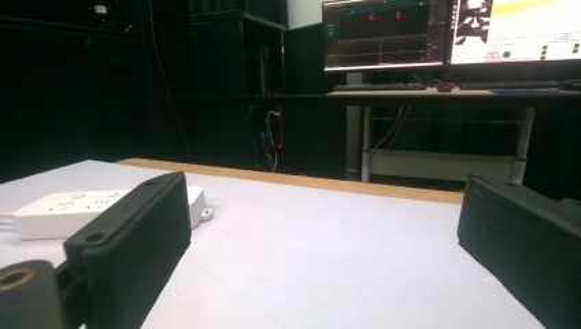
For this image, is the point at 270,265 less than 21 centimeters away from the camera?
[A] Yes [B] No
B
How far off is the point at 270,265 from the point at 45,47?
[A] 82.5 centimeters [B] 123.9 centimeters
B
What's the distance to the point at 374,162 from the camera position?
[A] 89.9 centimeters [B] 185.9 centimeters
B
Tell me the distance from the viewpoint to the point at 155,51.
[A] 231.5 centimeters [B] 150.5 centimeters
B
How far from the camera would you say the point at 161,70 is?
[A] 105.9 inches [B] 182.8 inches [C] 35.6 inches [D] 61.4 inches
D
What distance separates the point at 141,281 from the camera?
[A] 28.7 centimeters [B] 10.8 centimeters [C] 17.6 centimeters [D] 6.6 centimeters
D
